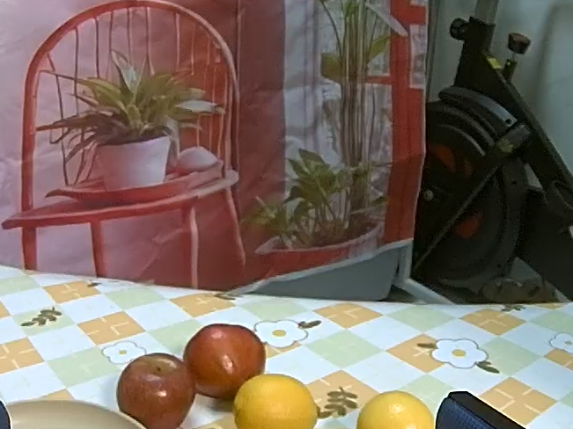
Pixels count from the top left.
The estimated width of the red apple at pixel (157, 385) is 5.9 cm.
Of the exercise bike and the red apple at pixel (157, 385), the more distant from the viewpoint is the exercise bike.
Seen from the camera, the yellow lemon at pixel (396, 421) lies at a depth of 44.4 cm.
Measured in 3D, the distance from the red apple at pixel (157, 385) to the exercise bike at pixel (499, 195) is 119.0 cm.
